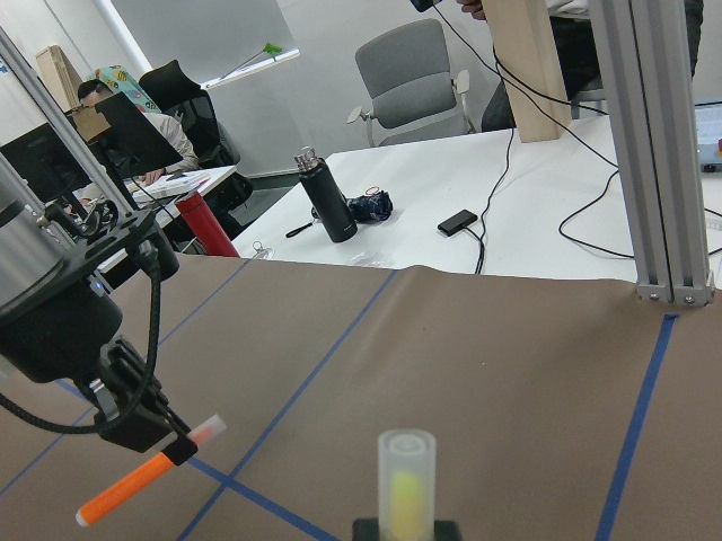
point (238, 291) depth (from camera): 39.8 inches.
lens-to-dark bottle at (326, 198) distance: 46.2 inches.
point (166, 373) or point (442, 213) farther away: Point (442, 213).
est. distance the dark bottle at (326, 198) to point (238, 291): 12.0 inches.
